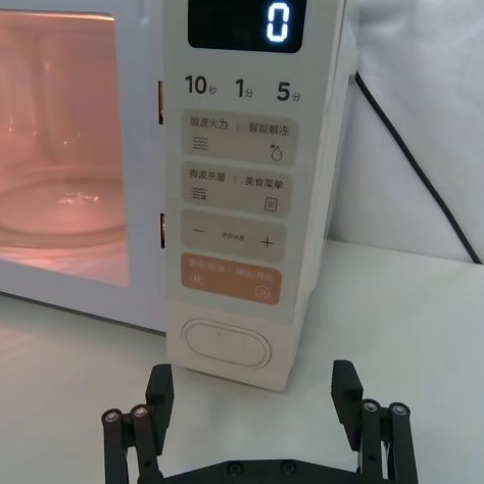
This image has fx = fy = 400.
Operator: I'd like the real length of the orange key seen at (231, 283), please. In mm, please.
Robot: around 59 mm
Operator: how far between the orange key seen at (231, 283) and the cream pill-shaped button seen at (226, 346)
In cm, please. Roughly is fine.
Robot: around 5 cm
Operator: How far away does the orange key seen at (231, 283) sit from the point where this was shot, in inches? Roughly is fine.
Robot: around 9 in
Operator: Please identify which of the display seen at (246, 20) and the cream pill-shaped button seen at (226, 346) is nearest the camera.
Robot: the display
